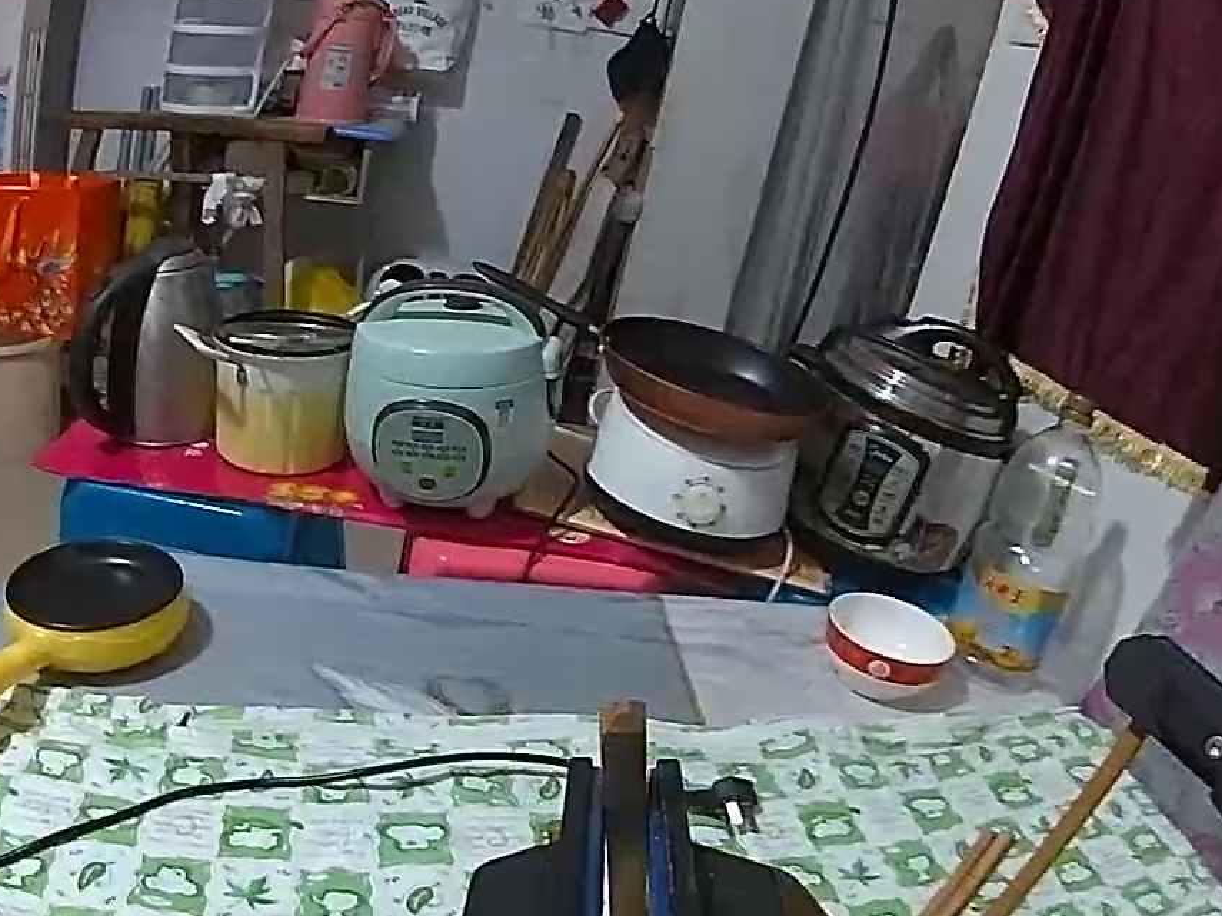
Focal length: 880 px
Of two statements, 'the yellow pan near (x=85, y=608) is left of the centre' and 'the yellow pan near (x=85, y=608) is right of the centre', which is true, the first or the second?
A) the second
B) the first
B) the first
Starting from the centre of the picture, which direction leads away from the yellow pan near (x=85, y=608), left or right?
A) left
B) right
B) right
